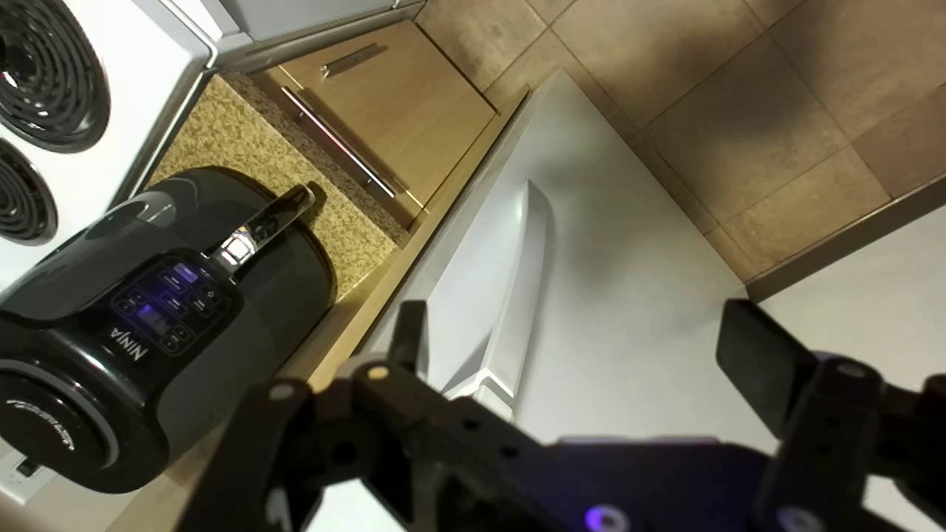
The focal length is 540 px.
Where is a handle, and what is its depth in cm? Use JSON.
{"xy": [307, 111], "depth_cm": 76.1}
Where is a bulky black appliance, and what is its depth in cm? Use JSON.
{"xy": [162, 312], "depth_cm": 51.6}
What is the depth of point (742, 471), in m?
0.089
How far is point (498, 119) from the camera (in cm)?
129.6
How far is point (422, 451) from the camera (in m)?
0.092
